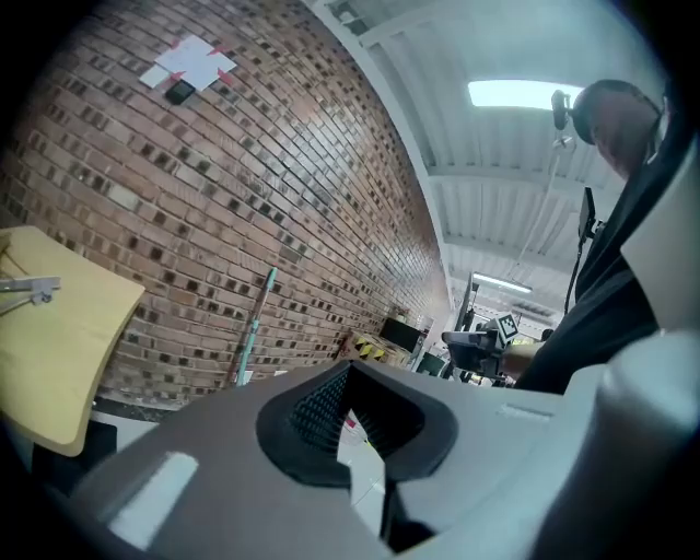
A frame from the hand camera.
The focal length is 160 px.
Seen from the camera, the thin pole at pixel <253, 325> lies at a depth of 26.7 inches.
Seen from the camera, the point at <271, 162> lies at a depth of 23.4 inches.
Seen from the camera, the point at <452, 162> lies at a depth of 61.5 inches.
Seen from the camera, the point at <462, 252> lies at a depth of 128.5 inches.
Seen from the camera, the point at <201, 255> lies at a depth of 20.0 inches.
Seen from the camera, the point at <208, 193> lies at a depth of 18.3 inches.
